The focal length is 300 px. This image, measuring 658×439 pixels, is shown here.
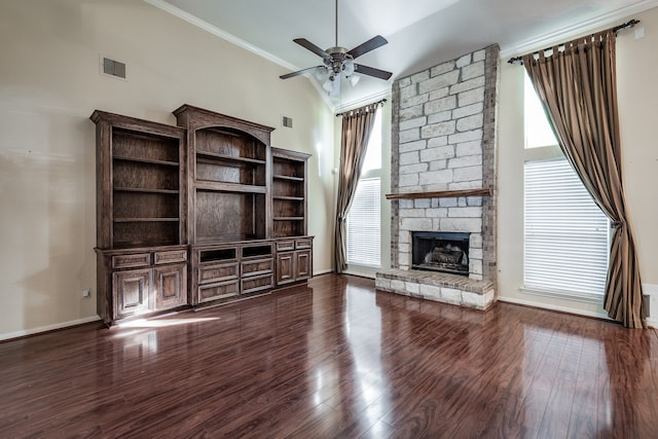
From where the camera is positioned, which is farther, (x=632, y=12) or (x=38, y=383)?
(x=632, y=12)

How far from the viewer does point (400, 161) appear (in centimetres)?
566

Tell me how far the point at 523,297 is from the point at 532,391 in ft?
8.48

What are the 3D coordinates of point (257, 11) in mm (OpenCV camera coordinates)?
(-1050, -3051, 4363)

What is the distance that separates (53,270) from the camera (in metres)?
3.50

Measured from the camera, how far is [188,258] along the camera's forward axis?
4.14m

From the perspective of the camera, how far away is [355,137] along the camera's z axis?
6.39m

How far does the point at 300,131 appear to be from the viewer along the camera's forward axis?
6230mm

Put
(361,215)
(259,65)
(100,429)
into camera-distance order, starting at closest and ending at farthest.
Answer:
1. (100,429)
2. (259,65)
3. (361,215)

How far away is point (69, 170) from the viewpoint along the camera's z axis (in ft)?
11.8

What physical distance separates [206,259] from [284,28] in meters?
3.84

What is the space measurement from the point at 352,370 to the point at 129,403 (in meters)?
1.67

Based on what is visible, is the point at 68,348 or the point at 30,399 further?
the point at 68,348

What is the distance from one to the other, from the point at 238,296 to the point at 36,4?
427cm

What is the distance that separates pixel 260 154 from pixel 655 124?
5.30 m

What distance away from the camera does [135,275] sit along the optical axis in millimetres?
3625

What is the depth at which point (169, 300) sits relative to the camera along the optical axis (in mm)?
3932

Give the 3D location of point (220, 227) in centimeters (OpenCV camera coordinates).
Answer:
(-183, 14, 502)

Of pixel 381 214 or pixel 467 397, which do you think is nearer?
pixel 467 397

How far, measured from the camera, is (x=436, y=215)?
517 centimetres

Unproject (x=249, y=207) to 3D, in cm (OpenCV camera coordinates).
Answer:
(-144, -22, 537)

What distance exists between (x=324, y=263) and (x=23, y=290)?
15.7 ft

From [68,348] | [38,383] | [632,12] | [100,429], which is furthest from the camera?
[632,12]
